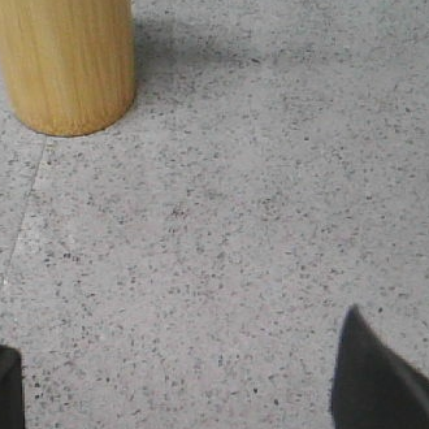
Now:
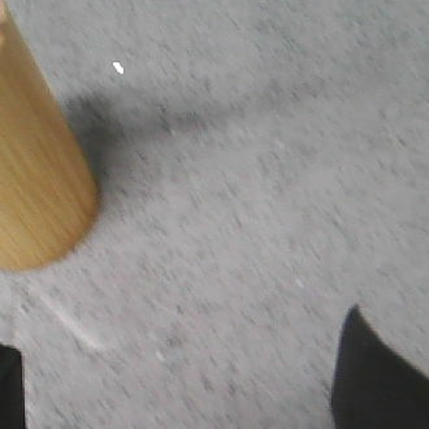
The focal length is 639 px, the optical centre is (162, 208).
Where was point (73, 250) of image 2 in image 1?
[103, 129]
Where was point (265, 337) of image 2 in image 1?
[259, 226]
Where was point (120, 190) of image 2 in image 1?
[154, 94]
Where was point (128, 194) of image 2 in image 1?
[161, 98]
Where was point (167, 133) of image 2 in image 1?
[206, 61]
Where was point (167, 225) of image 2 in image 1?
[191, 128]
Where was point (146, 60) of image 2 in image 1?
[200, 5]
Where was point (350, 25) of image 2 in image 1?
[382, 18]
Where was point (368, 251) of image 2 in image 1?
[362, 182]
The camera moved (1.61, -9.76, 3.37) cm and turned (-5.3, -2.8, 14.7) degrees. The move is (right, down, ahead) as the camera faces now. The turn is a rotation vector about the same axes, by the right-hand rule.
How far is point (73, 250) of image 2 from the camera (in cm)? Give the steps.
Same point in image 1: (103, 129)
Lens distortion: small
With the camera's turn undone = (103, 129) rotated by (5.3, 2.8, -14.7) degrees = (108, 83)
Parallax in y = 83 − 250 = -167 px
Pixels from centre = 83 − 208 = -125 px
Depth = (focal length × move down − pixels from centre × move ahead) / parallax = (639 × (-9.76) − (-125) × 3.37) / (-167) = (-6236.64 − (-421.25)) / (-167) = -5815.39 / (-167) = 34.8 cm
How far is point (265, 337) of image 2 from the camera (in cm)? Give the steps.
Same point in image 1: (259, 226)
Lens distortion: small
With the camera's turn undone = (259, 226) rotated by (5.3, 2.8, -14.7) degrees = (285, 138)
Parallax in y = 138 − 337 = -199 px
Pixels from centre = 138 − 208 = -70 px
Depth = (focal length × move down − pixels from centre × move ahead) / parallax = (639 × (-9.76) − (-70) × 3.37) / (-199) = (-6236.64 − (-235.9)) / (-199) = -6000.74 / (-199) = 30.2 cm
